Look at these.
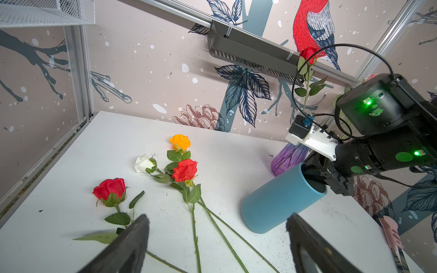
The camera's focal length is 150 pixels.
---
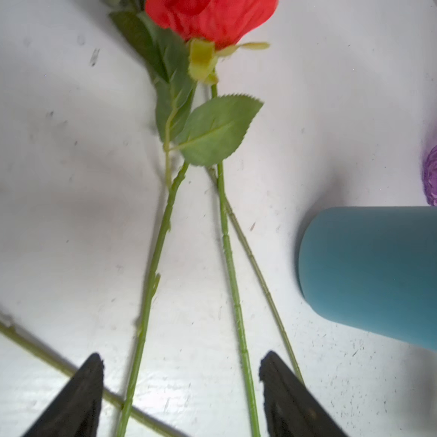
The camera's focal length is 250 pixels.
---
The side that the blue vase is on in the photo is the right.
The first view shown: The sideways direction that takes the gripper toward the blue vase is right.
